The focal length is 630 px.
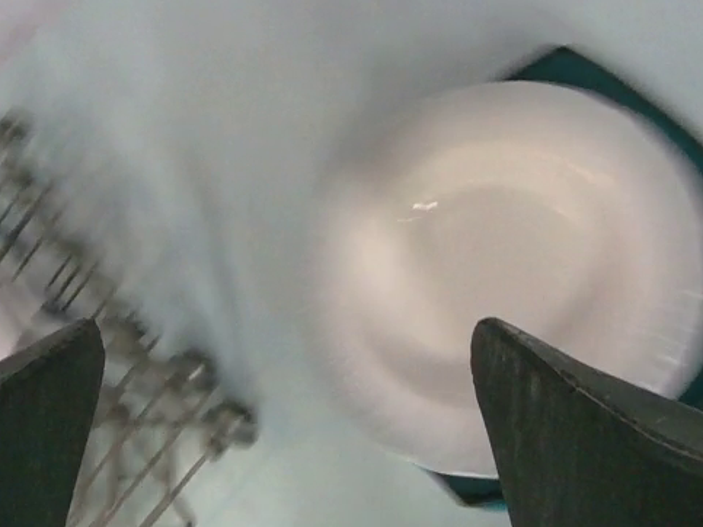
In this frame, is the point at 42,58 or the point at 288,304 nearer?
the point at 288,304

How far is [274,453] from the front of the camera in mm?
391

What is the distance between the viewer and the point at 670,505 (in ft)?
0.248

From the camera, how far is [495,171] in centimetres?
31.6

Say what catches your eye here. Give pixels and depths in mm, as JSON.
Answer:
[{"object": "white dish", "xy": [521, 254], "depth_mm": 311}]

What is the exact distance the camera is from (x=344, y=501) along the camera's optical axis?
1.200 ft

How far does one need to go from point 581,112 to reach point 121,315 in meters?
0.352

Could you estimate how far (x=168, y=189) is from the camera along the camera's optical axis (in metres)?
0.483

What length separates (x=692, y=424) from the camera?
0.087 metres

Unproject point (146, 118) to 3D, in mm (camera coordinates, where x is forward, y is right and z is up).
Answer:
(513, -174, 123)

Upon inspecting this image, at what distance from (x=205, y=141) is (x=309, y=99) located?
0.091 metres

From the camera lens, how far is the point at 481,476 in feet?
0.870

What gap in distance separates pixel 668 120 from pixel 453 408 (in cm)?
16.2

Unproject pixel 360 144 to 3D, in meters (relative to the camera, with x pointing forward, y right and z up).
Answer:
(0.419, 0.005, 0.079)

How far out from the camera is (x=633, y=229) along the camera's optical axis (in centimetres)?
27.1

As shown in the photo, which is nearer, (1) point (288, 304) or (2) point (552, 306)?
(2) point (552, 306)

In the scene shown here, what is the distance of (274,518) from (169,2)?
43.2cm

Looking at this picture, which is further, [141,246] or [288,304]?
[141,246]
